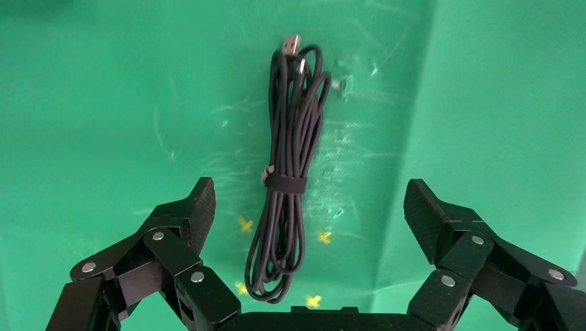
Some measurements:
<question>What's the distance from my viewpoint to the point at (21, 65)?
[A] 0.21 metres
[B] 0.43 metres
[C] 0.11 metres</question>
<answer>[A]</answer>
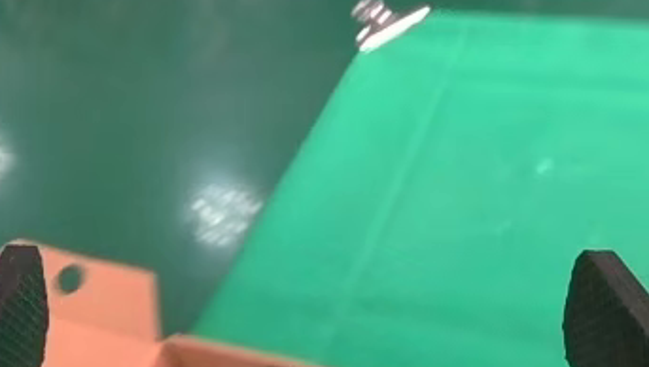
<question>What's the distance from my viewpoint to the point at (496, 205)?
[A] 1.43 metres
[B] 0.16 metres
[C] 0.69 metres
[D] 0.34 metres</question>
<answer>[C]</answer>
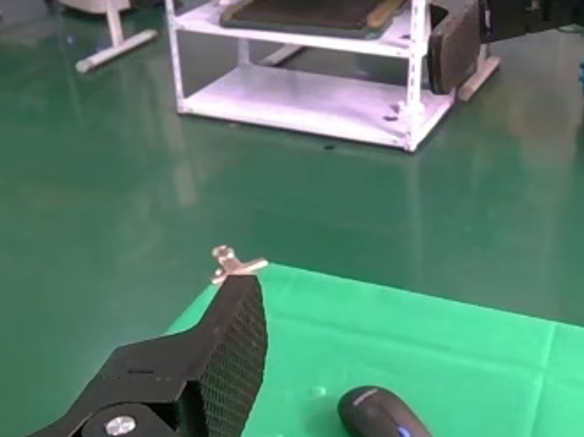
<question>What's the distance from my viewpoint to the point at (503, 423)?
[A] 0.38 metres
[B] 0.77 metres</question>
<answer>[B]</answer>
